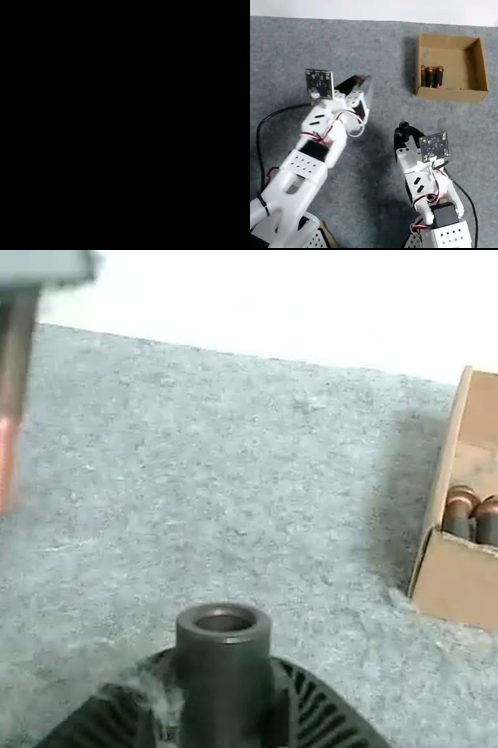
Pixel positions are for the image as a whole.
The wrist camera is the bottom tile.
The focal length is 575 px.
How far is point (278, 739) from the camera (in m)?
0.11
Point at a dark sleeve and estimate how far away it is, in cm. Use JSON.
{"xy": [221, 692], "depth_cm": 10.9}
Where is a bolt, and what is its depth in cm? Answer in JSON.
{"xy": [0, 409], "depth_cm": 15.7}
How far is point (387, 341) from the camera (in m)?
0.44
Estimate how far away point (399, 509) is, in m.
0.33
